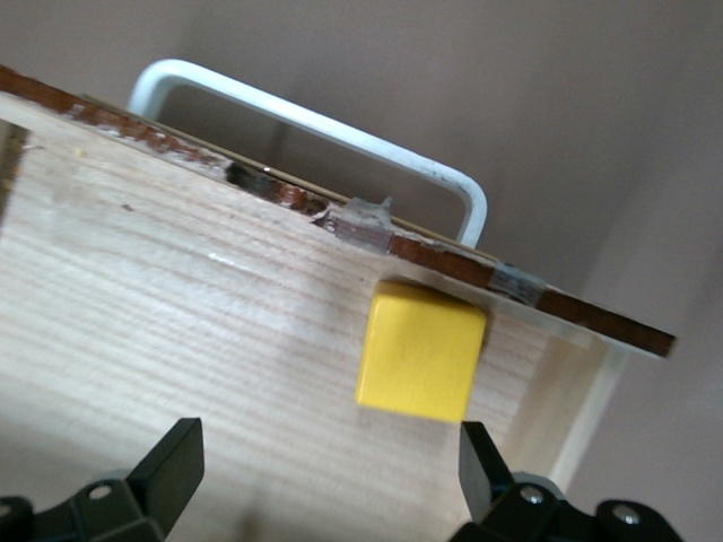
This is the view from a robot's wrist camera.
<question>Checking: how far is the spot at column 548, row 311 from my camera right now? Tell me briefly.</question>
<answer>Somewhere near 6.7 inches.</answer>
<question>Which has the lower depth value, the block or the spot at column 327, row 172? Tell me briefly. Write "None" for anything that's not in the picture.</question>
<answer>The block, I think.</answer>
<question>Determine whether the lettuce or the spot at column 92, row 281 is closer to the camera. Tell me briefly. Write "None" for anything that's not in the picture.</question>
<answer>None</answer>
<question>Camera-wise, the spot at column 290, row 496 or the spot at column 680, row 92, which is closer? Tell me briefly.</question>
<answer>Pretty sure it's the spot at column 290, row 496.</answer>
